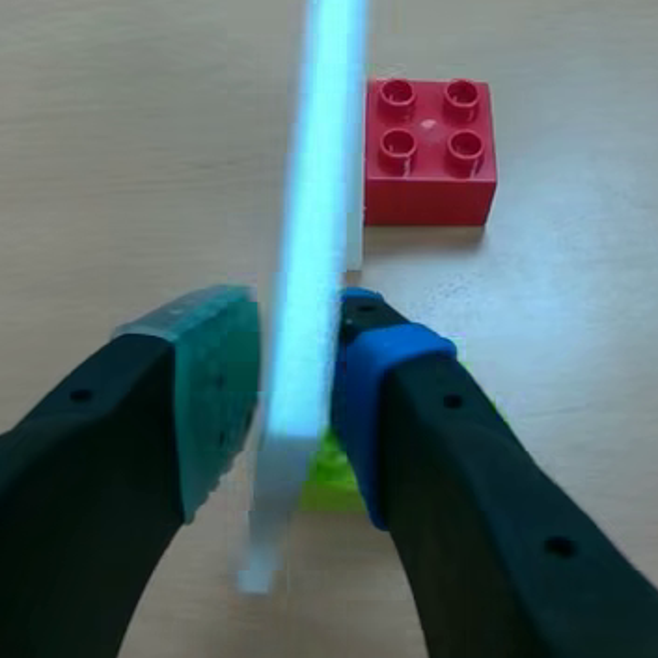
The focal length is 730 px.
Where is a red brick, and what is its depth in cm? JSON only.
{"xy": [429, 153], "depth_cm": 18.0}
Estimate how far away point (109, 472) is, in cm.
8.2
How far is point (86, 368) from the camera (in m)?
0.09
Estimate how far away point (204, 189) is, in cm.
20.5
